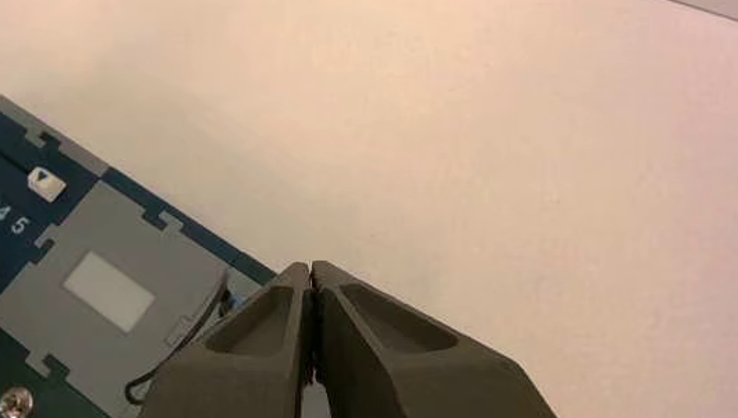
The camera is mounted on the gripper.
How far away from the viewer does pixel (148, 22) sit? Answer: 49 cm.
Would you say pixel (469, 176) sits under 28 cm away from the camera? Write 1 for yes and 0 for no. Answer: 0
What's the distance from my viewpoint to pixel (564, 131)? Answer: 48 cm.
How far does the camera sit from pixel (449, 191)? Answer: 45 cm.
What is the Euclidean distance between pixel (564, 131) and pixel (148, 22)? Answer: 36 cm.
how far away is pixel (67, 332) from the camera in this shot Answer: 30 cm.
